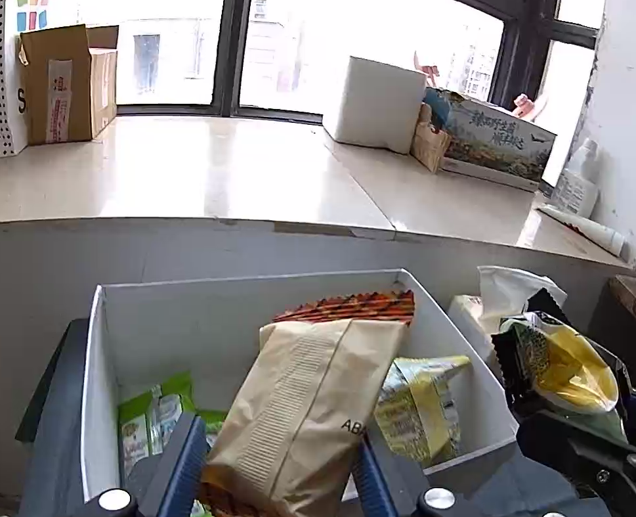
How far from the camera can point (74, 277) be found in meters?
0.39

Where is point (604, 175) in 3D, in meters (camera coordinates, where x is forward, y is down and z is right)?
(0.683, -0.197, 0.603)

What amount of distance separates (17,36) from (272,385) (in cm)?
70.6

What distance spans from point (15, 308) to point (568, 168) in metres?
1.00

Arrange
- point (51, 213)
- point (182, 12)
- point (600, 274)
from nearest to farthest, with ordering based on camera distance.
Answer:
point (51, 213) < point (600, 274) < point (182, 12)

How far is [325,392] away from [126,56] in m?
0.92

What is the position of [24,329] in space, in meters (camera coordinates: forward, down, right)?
(0.399, 0.076, -0.362)

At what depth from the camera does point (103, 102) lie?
0.65m

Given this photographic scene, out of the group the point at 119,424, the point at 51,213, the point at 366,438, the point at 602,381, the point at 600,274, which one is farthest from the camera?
the point at 600,274

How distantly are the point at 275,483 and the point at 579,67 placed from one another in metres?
1.07

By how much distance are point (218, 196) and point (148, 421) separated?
0.856 ft

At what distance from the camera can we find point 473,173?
0.79m

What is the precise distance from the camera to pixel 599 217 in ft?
2.29

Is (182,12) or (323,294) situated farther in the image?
(182,12)

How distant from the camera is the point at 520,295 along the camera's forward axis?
16.66 inches

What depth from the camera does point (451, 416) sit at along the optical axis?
0.870 feet

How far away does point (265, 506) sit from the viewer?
87 millimetres

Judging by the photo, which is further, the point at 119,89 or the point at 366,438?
the point at 119,89

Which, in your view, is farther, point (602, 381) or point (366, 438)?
point (602, 381)

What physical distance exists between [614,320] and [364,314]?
817 mm

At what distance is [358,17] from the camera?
83.6cm

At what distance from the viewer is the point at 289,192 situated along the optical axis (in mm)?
497

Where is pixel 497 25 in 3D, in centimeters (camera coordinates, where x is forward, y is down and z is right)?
(89.5, -65.3, 50.0)
